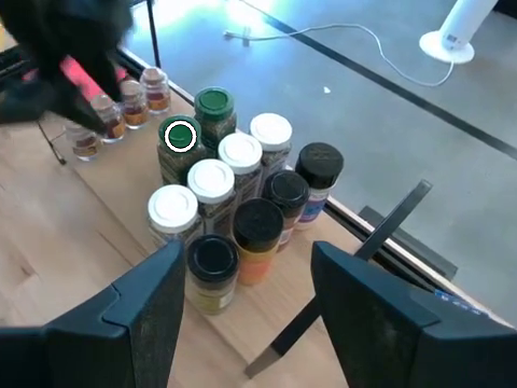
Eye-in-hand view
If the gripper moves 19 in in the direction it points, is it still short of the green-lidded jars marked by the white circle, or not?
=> no
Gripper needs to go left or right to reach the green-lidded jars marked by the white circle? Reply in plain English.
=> With the gripper as reference, the green-lidded jars marked by the white circle sits to the left.
